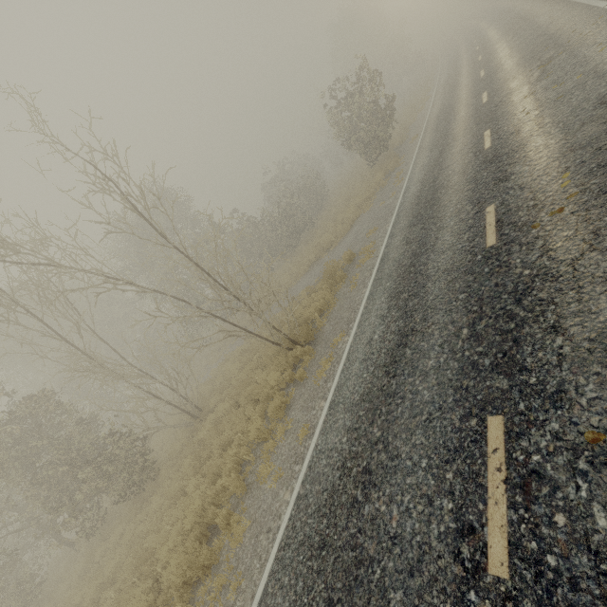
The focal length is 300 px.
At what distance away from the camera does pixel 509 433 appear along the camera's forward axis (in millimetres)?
3301

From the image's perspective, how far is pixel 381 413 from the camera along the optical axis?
5.07 m

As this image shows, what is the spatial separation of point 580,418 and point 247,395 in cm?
941

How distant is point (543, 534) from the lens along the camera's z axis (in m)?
2.58

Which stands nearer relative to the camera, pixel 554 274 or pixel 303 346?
pixel 554 274

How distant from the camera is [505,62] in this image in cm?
1355

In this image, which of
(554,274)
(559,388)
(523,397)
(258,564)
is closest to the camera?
(559,388)

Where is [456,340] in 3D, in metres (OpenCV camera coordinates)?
(2.43, 0.58, 4.81)

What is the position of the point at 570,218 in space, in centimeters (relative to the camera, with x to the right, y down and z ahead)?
(411, -131, 467)

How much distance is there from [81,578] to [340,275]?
1593cm

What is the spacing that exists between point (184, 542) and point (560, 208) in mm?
10407

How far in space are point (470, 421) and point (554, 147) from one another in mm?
6167

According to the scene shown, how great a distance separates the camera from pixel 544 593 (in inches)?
92.7

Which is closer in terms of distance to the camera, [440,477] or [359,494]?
[440,477]

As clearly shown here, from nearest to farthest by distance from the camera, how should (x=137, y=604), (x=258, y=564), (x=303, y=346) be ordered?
(x=258, y=564) < (x=137, y=604) < (x=303, y=346)

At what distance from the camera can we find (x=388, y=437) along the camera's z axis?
460 cm

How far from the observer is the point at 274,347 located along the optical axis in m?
11.5

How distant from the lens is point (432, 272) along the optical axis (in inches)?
263

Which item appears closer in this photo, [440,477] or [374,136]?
[440,477]

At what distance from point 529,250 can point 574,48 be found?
8879 mm
